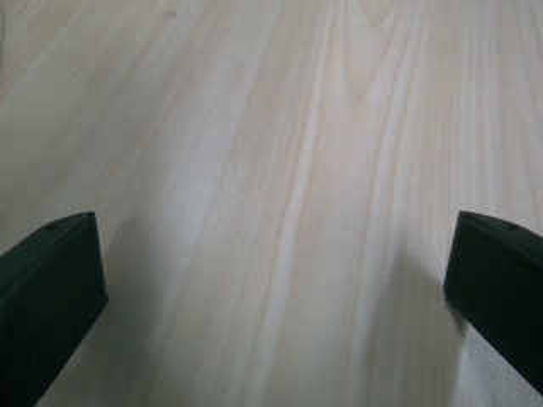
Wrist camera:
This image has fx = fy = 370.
Between the spot at column 180, row 353 and the spot at column 484, row 143, the one closer to the camera is the spot at column 180, row 353.
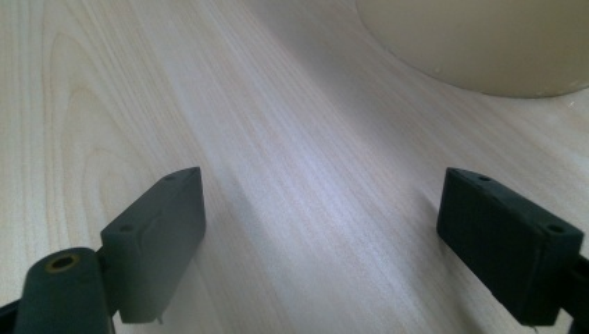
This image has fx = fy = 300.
Between the spot at column 421, row 221 and the spot at column 264, row 88, the one closer to the camera is the spot at column 421, row 221.
